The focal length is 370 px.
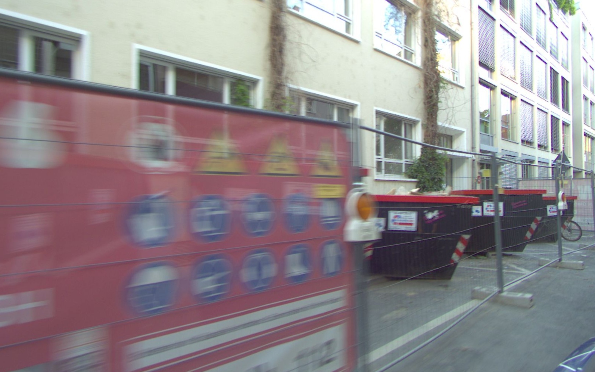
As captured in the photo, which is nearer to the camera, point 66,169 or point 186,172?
point 66,169

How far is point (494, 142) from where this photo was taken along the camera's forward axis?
18.5 meters

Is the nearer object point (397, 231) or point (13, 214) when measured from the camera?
point (13, 214)

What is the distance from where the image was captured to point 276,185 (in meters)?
2.22

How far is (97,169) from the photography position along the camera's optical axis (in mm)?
1596

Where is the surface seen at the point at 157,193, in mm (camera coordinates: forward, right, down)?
(1705, -658, 34)

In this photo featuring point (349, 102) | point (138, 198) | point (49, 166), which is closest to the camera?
point (49, 166)

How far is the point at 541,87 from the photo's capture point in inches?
940

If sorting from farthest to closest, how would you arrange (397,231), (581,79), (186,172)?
1. (581,79)
2. (397,231)
3. (186,172)

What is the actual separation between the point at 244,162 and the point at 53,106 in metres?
0.96

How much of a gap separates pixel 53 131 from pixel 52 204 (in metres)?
0.30

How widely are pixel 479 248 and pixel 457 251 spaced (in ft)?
1.55

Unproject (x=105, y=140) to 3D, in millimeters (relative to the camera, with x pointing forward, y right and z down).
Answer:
(1640, -878, -201)

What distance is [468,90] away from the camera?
637 inches

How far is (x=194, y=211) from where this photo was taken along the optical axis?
3.56 m

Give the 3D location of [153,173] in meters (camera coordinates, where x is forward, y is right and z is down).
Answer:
(1.74, -0.69, -0.06)

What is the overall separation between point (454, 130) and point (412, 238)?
1120 cm

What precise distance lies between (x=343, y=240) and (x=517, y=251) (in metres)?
4.34

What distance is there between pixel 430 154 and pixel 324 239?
5.75m

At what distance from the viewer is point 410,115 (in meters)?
12.9

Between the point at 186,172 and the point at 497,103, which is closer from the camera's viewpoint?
the point at 186,172

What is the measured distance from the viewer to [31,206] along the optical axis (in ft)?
4.69

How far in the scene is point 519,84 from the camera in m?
20.6
